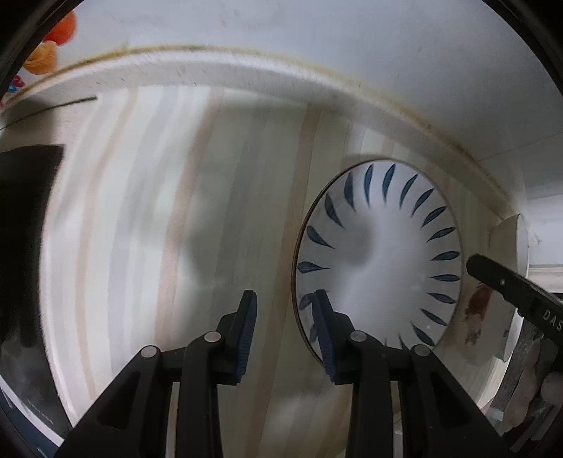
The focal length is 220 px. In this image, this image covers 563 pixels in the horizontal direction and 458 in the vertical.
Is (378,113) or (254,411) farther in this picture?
(378,113)

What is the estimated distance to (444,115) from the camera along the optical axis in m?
0.135

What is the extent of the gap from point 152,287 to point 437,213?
0.251 meters

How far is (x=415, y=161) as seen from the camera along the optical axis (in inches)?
7.23

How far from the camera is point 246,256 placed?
5.62 inches

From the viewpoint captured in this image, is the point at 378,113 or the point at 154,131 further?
the point at 378,113

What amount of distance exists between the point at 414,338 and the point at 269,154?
0.658 ft

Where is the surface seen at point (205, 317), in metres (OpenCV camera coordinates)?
(-0.053, 0.053, 0.134)

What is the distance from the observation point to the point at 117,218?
12.3cm

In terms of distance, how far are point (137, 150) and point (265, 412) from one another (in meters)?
0.232

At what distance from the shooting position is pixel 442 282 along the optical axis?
0.170 metres

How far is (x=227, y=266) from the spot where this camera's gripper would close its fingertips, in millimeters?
42

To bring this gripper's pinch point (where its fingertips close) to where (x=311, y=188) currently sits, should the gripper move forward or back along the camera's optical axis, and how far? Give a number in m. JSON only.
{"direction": "forward", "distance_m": 0.026}

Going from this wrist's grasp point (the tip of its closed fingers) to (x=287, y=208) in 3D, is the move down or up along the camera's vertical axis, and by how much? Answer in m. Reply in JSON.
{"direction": "up", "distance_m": 0.056}

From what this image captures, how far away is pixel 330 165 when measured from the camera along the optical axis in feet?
0.528

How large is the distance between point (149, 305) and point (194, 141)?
12.3 cm

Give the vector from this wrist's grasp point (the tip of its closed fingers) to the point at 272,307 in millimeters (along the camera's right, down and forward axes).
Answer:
(-7, 13, 14)

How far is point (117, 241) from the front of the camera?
0.403 feet

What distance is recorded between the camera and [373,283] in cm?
16.2

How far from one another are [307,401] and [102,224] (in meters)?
0.216

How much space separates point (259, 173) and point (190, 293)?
0.096 m

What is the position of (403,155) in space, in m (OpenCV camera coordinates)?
(0.119, -0.083, 0.180)

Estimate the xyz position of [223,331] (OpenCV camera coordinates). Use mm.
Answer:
(-24, 38, 81)

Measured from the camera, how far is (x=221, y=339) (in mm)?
73
